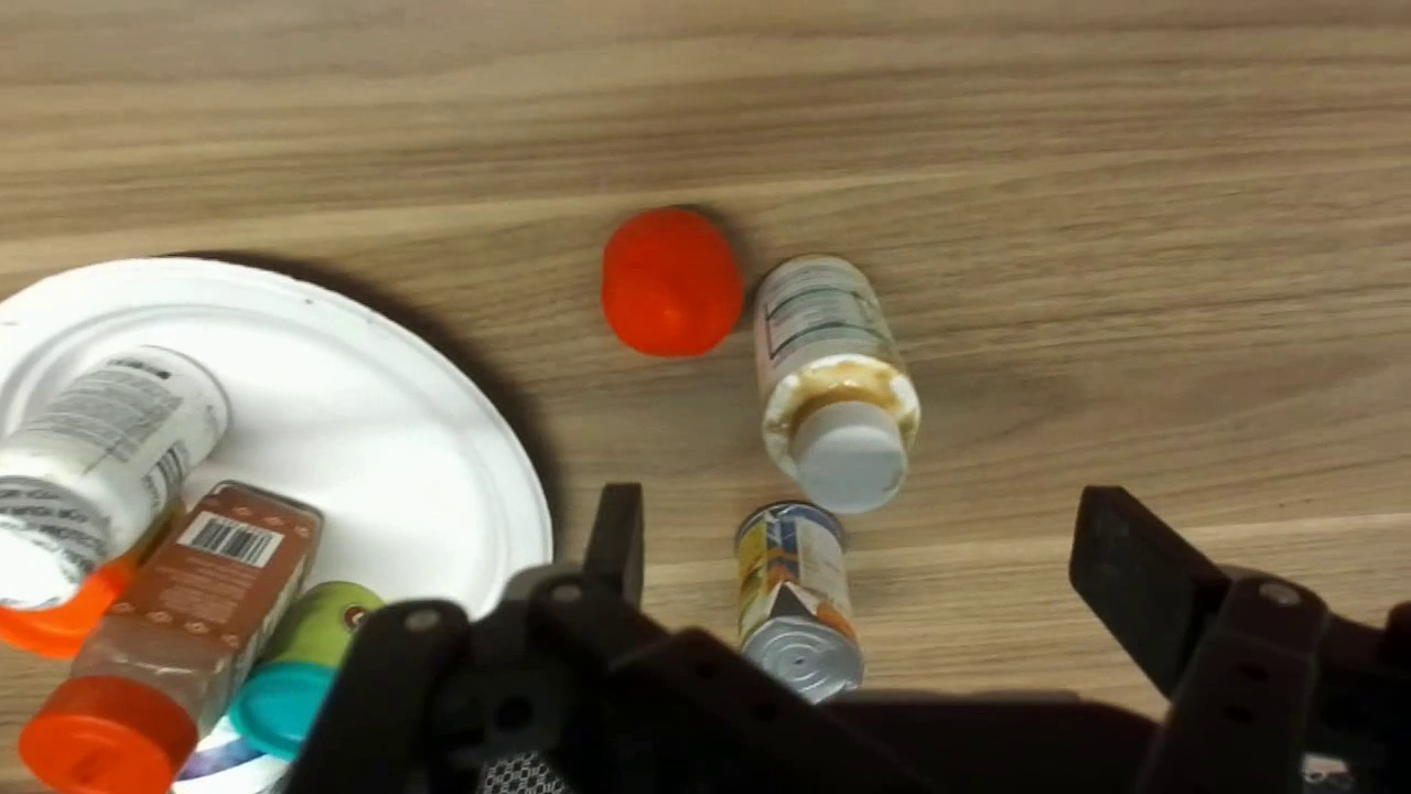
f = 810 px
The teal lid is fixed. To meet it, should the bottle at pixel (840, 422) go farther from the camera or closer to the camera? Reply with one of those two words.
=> farther
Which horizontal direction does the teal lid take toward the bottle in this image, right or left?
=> right
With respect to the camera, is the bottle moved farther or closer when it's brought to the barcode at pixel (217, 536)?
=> farther
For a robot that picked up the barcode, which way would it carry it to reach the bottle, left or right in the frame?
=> right
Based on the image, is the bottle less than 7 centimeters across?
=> yes
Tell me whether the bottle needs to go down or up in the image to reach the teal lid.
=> down
